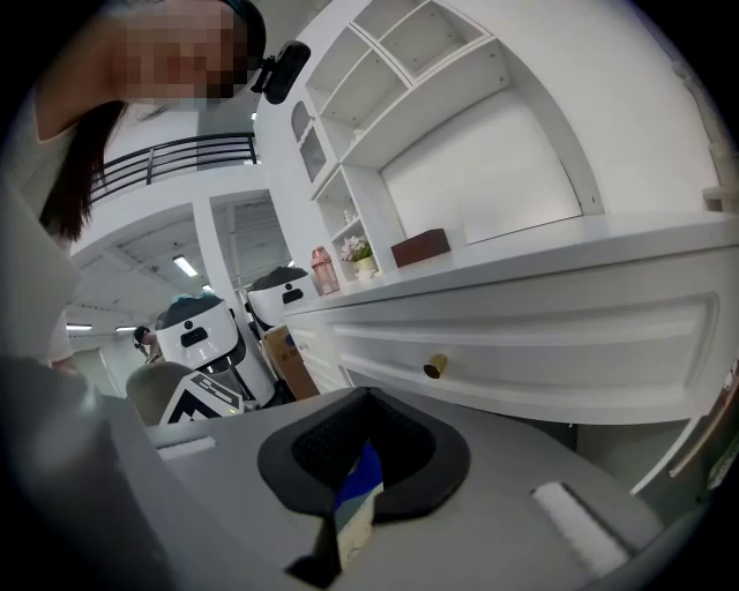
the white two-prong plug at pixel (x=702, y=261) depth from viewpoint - no white two-prong plug visible
the spot at pixel (x=426, y=357) distance from viewpoint - 19 cm
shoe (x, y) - not visible
